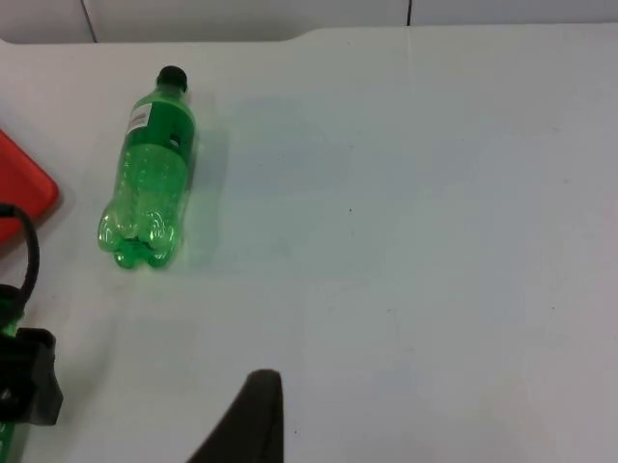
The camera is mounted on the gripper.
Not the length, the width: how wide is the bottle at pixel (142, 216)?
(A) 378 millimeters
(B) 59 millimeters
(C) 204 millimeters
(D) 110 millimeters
B
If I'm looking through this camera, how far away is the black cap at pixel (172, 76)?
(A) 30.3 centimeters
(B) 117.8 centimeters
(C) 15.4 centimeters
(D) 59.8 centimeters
D
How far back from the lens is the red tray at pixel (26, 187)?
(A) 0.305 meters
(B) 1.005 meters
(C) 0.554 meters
C
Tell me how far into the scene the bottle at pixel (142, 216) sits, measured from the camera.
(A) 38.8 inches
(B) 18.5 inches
B
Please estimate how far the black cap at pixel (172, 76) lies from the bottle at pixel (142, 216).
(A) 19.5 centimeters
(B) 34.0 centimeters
A
